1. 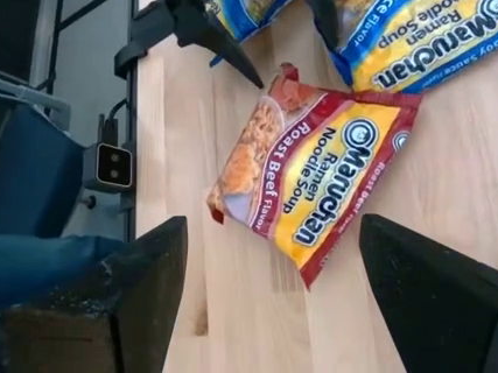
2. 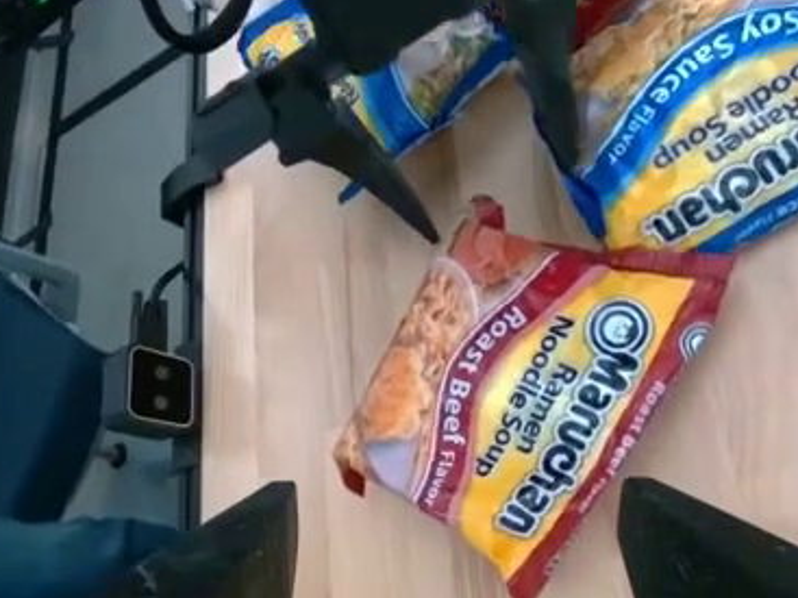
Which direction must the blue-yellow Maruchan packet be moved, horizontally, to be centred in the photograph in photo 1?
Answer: Left
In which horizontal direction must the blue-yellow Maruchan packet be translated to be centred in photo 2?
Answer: Left
